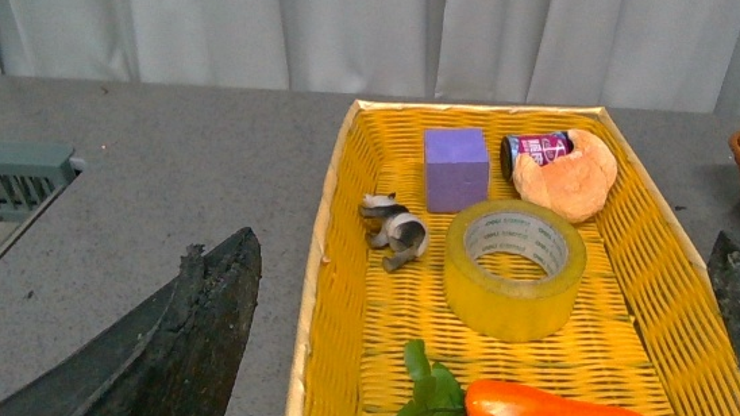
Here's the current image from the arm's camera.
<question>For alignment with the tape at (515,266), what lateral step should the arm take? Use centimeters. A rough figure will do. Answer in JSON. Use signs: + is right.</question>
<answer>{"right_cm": 6}</answer>
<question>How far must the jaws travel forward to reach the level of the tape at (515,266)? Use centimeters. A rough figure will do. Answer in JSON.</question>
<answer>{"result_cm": 28}</answer>
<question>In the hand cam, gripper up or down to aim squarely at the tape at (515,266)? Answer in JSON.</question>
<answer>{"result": "down"}</answer>
